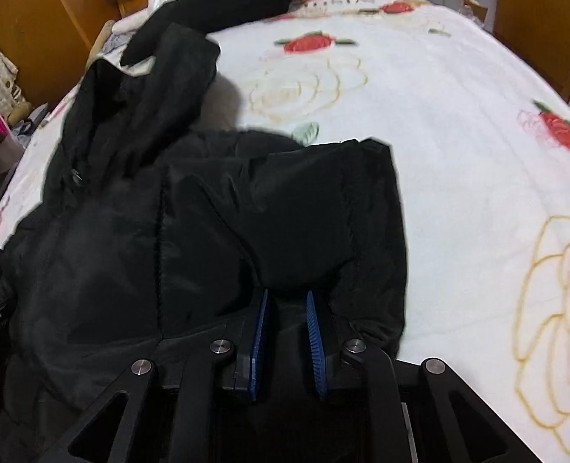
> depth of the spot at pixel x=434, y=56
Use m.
Its depth is about 0.269 m.
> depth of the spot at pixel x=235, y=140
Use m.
The depth is 0.169 m.
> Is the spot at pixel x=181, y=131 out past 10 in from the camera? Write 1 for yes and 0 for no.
0
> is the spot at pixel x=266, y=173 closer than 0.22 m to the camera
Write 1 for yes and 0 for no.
1
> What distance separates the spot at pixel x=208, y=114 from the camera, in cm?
Roughly 27.7 cm.
